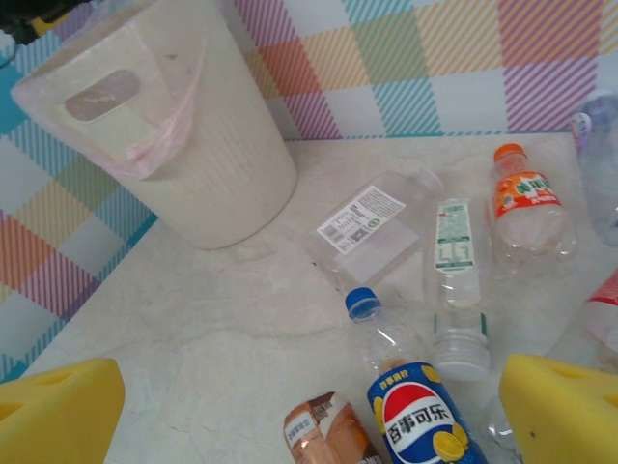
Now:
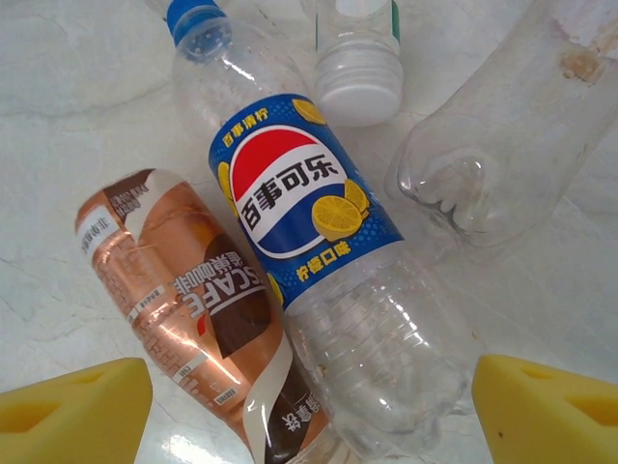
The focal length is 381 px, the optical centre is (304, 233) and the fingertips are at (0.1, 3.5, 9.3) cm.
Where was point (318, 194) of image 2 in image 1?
[436, 429]
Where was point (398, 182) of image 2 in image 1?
[487, 428]
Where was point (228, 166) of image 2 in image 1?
[381, 400]
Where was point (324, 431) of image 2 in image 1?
out of view
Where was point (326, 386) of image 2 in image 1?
out of view
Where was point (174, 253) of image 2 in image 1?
[344, 450]
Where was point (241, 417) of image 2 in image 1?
out of view
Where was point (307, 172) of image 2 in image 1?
[430, 414]
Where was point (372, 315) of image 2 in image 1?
out of view
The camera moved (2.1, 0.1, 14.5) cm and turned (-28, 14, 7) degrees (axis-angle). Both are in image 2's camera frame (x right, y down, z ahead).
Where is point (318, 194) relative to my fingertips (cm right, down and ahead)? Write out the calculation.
Same point in image 1: (436, 429)
Lens distortion: small, but the parallax is too slight for a reliable depth
Estimated depth ≈ 13.8 cm
Right of the camera = (x - centre x) × depth / focal length = (318 - 304) × 13.8 / 381 = 0.5 cm
Down from the camera = (y - centre y) × depth / focal length = (194 - 233) × 13.8 / 381 = -1.4 cm
From the fingertips = (right, down, depth) - fingertips = (0.5, -1.4, 13.8) - (0.1, 3.5, 9.3) = (0.4, -4.9, 4.5) cm
If I closed now, would that point be between the fingertips? no
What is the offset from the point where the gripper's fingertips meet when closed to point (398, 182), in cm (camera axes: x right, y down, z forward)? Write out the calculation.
Same point in image 1: (487, 428)
Lens distortion: small, but the parallax is too slight for a reliable depth
Estimated depth ≈ 14.5 cm
Right of the camera = (x - centre x) × depth / focal length = (398 - 304) × 14.5 / 381 = 3.6 cm
Down from the camera = (y - centre y) × depth / focal length = (182 - 233) × 14.5 / 381 = -1.9 cm
From the fingertips = (right, down, depth) - fingertips = (3.6, -1.9, 14.5) - (0.1, 3.5, 9.3) = (3.5, -5.4, 5.2) cm
If I closed now, would that point be between the fingertips? no
